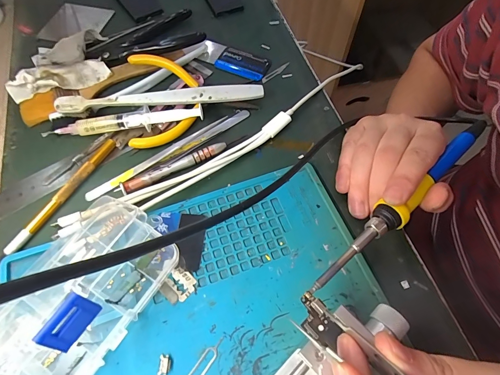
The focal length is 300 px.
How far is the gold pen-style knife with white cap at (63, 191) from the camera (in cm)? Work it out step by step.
Opposite edges: (115, 139), (5, 255)
Physical span across the line of sight ≈ 12.8 cm
Span in pixels = √((115 − 5)² + (255 − 139)²) = 160 px
Depth = focal length × physical span ÷ span in pixels = 300 × 12.8 ÷ 160 = 24.0 cm
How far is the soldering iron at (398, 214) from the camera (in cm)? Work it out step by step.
Opposite edges: (309, 295), (483, 121)
Physical span across the line of sight ≈ 17.8 cm
Span in pixels = √((483 − 309)² + (295 − 121)²) = 246 px
Depth = focal length × physical span ÷ span in pixels = 300 × 17.8 ÷ 246 = 21.7 cm
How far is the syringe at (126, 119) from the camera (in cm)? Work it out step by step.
Opposite edges: (54, 130), (202, 113)
Physical span across the line of sight ≈ 13.4 cm
Span in pixels = √((202 − 54)² + (130 − 113)²) = 149 px
Depth = focal length × physical span ÷ span in pixels = 300 × 13.4 ÷ 149 = 27.0 cm
